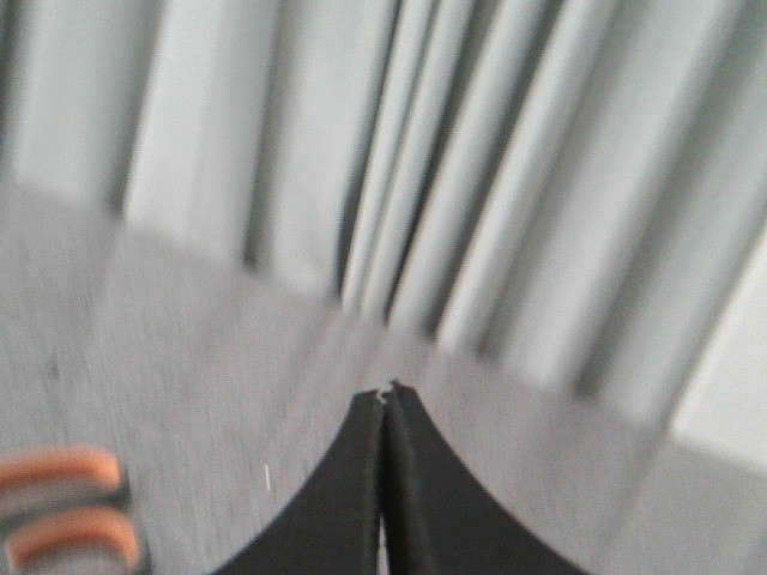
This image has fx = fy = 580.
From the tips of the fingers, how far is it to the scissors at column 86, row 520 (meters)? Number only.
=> 0.176
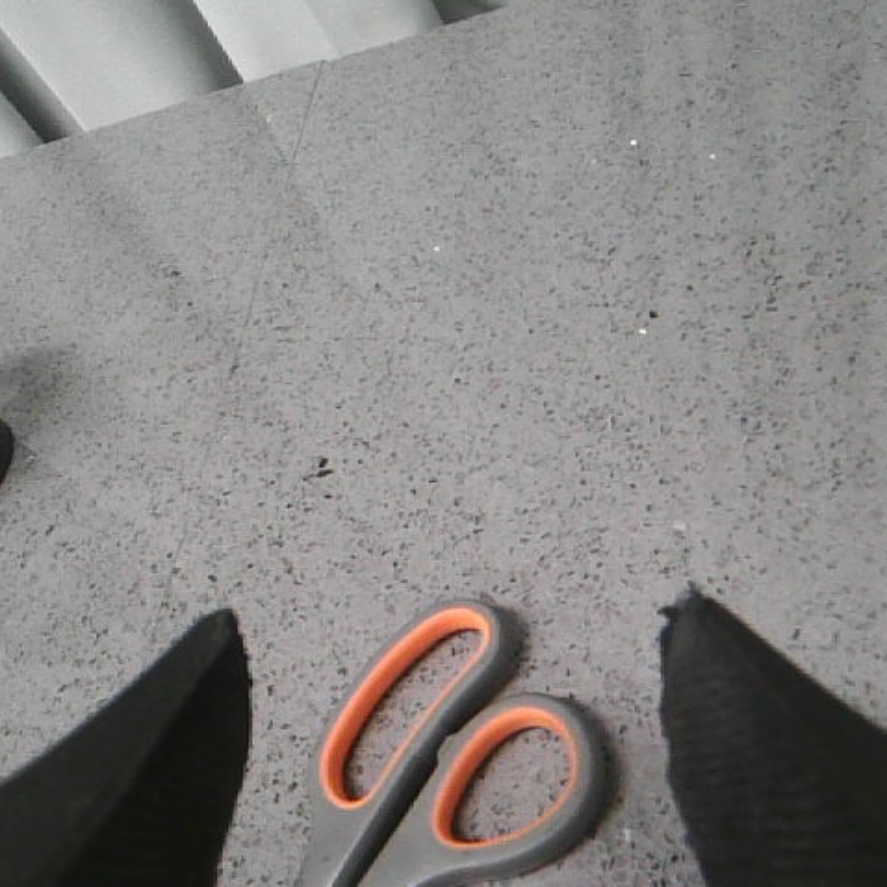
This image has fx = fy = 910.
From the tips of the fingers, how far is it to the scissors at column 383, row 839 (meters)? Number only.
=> 0.147
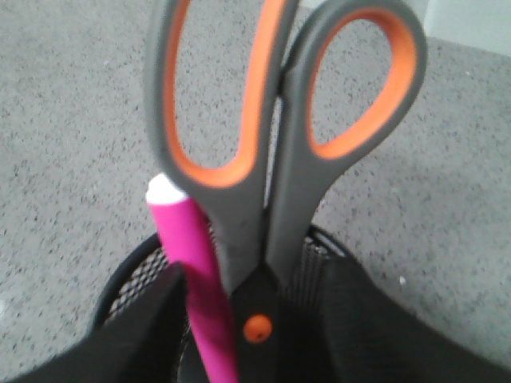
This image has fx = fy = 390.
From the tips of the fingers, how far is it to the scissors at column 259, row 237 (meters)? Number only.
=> 0.022
